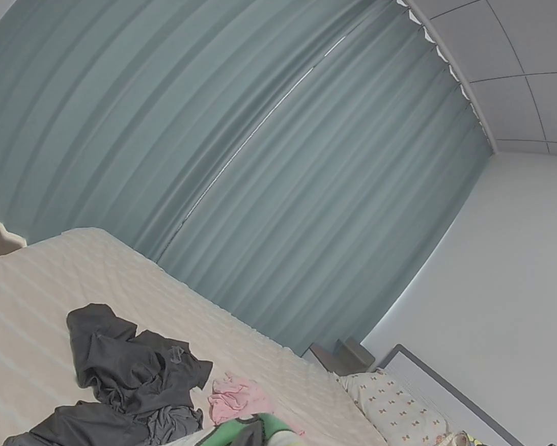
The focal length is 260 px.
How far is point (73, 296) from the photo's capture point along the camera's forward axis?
0.53 m

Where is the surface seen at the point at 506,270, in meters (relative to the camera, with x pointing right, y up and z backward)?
(1.532, -0.224, -1.431)

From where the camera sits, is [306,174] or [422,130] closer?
[306,174]

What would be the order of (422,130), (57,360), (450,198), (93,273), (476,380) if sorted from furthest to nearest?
(450,198) → (422,130) → (476,380) → (93,273) → (57,360)

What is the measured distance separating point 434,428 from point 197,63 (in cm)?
228.9

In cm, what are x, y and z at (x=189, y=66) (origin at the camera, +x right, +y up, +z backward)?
(-45.6, 85.7, -132.0)

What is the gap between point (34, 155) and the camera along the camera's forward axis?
43.62 inches

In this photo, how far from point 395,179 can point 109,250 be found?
5.903ft

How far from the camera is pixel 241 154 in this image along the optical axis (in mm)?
1465

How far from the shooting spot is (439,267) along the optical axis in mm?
1898

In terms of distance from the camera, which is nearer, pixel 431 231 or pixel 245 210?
pixel 245 210

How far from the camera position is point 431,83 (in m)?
1.84

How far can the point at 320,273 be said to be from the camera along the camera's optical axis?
1.74 meters

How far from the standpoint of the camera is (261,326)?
65.19 inches

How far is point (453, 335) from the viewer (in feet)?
4.67

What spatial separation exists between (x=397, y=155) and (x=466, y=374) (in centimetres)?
148.3

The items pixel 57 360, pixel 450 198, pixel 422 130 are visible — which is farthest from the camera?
pixel 450 198

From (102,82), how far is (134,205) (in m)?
0.69

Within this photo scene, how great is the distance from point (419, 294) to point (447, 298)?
25.5 cm

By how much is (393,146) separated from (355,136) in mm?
323

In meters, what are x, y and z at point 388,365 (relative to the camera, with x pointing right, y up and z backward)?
(0.799, -0.963, -1.603)

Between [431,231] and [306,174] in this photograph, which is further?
[431,231]

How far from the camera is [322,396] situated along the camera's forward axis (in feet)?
3.38
